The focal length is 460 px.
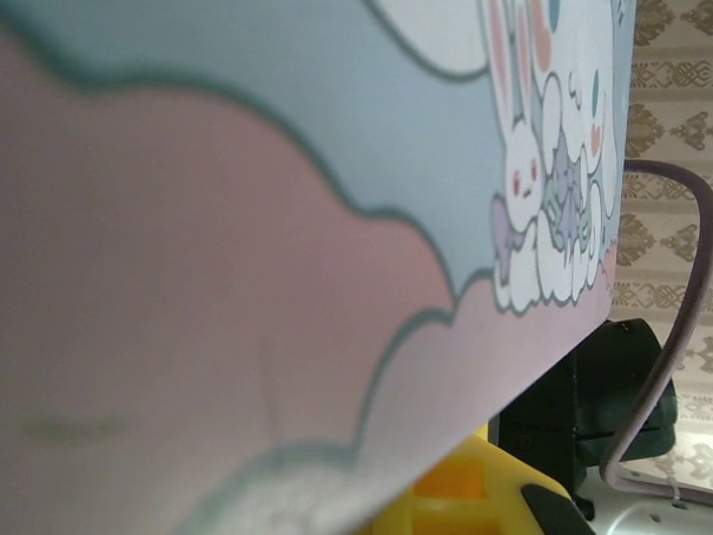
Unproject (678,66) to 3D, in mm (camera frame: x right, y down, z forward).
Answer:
(405, -253, 565)

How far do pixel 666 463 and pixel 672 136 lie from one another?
0.437 meters

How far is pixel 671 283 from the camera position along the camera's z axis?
57.7 cm

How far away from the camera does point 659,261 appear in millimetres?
578

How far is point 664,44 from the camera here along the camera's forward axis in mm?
567

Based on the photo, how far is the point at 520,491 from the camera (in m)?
0.062

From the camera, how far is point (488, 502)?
0.061 metres

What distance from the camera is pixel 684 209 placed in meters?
0.569

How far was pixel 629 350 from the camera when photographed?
23.0 cm

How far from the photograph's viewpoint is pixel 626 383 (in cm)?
22.5

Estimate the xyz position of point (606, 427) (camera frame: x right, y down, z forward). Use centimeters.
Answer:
(12.8, 8.2, 23.1)

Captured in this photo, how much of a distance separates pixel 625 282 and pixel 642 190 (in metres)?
0.120

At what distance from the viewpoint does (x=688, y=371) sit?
59.1 cm

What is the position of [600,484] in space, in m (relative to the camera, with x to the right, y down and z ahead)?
(0.139, 0.124, 0.257)

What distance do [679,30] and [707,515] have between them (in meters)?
0.576

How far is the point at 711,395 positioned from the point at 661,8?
0.500 m
